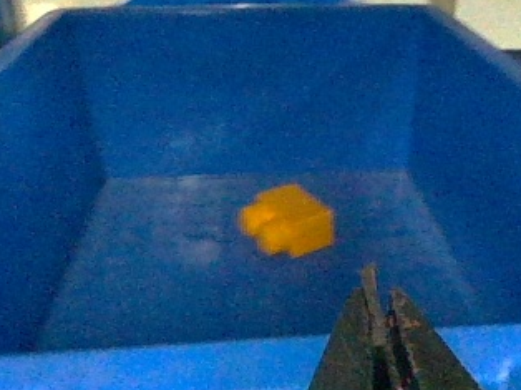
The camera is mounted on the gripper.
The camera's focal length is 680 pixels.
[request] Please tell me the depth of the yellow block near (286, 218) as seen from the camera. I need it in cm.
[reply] roughly 55.3 cm
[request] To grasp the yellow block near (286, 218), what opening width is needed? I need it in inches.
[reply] roughly 3.2 in
